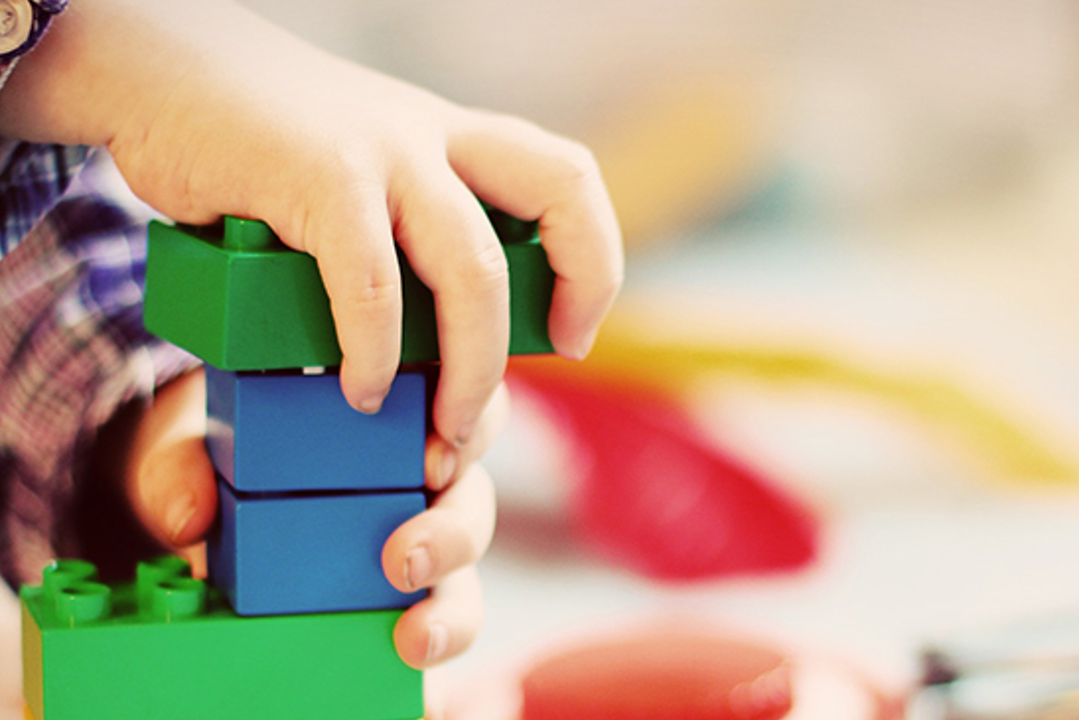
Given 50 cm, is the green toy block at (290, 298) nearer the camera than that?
yes
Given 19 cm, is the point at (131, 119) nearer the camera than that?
no
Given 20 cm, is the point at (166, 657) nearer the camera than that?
no
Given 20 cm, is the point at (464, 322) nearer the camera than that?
no
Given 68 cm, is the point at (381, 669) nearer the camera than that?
yes
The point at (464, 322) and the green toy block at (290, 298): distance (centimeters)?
My estimate is 2.8 cm.
